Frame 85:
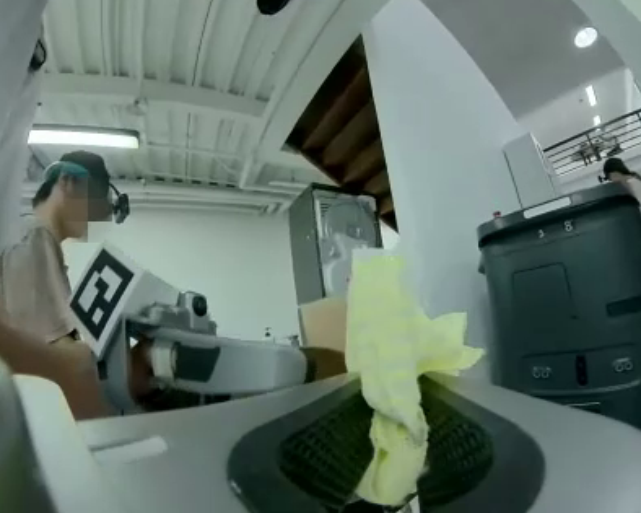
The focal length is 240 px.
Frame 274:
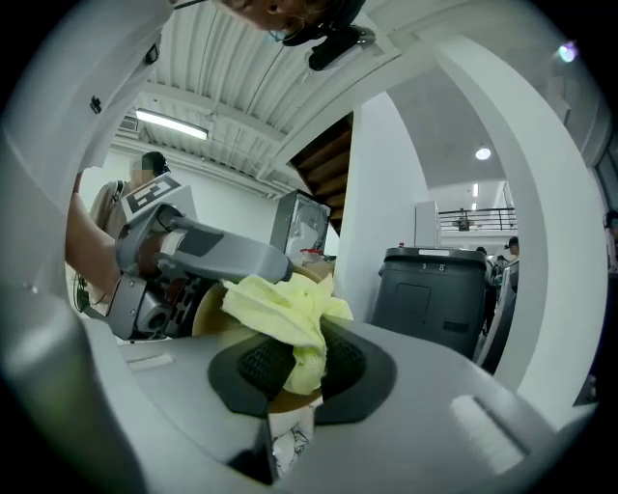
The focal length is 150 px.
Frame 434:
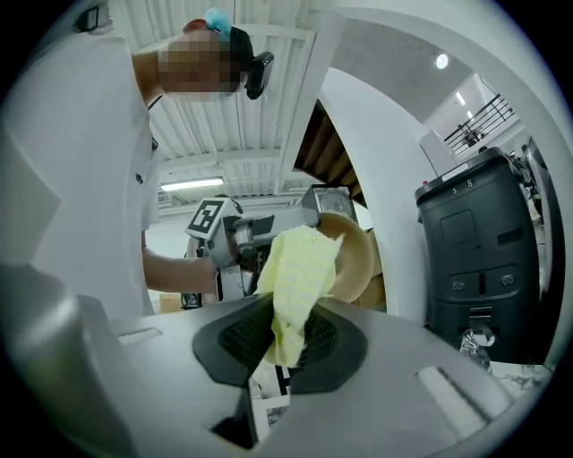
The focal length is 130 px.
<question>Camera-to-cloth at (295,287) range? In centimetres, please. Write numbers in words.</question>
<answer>nine centimetres</answer>
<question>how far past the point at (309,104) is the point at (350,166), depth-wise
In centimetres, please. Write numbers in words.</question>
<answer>eighty-five centimetres</answer>
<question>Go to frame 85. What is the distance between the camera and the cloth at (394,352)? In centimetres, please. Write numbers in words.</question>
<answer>nine centimetres</answer>
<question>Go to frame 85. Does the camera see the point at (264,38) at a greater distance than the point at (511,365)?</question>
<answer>yes</answer>
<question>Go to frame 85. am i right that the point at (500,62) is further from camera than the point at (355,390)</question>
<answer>yes</answer>
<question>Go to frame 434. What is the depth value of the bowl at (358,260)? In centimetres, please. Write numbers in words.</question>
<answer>seventeen centimetres</answer>
